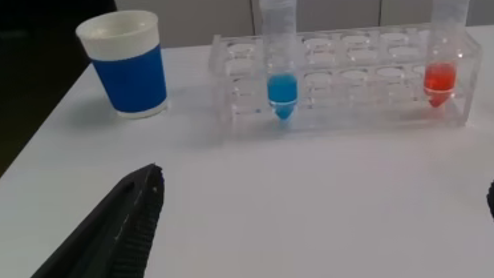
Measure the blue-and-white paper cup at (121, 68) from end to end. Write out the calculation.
Real size ≈ 10.6 cm
Edge pixels: (115, 13), (128, 116)
Size in the image = √((128 − 115)² + (116 − 13)²) = 104 px
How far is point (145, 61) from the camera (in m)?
0.422
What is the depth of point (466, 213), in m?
0.319
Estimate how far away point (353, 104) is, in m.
0.409
